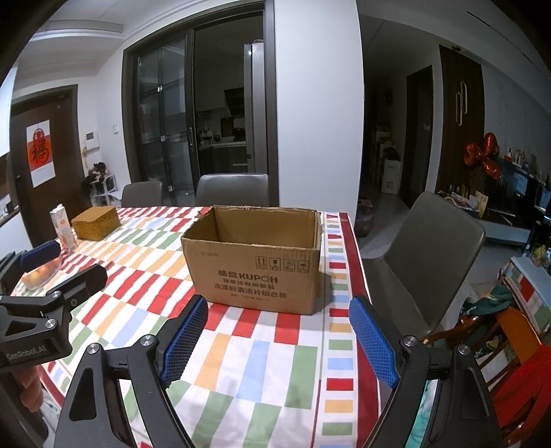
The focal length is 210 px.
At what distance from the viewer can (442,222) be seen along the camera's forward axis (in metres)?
0.563

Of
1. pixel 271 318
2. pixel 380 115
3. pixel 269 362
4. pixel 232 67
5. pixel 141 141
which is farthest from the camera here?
pixel 380 115

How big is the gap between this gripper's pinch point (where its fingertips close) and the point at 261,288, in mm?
233

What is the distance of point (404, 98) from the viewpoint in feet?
8.260

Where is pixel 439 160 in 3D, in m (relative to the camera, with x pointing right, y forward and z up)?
(1.833, 1.797, 0.874)

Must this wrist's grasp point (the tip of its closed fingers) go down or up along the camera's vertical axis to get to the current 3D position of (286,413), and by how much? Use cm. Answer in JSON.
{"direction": "down", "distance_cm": 20.4}

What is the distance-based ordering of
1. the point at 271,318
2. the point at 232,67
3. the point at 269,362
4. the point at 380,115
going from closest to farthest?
the point at 269,362, the point at 271,318, the point at 232,67, the point at 380,115

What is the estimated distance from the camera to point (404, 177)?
9.680 feet

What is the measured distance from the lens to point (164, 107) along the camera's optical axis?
146.9 cm

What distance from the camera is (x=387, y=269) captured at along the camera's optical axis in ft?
2.775

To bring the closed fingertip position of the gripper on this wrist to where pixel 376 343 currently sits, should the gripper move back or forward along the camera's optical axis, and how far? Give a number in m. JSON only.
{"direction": "back", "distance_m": 0.049}

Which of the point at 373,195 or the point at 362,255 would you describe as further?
the point at 373,195

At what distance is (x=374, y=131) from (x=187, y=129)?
337.6 centimetres

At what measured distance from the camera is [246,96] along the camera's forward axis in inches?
58.29

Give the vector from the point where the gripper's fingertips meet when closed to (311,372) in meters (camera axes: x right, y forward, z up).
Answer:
(0.050, 0.146, -0.170)

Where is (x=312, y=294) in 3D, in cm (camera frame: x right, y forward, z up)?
(5.6, 34.3, -9.5)

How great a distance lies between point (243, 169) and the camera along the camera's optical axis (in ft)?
11.719

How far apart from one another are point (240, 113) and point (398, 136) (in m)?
2.827

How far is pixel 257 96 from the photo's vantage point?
54.52 inches

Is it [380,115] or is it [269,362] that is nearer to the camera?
[269,362]

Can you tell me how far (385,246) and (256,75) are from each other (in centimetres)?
191.1

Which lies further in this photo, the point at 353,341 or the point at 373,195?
the point at 373,195

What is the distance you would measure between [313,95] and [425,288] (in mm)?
1303

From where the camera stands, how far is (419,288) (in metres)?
0.636

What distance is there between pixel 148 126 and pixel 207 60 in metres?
2.339

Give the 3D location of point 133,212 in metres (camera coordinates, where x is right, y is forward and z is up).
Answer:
(-0.730, 0.887, 0.126)

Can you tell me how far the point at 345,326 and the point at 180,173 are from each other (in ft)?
6.363
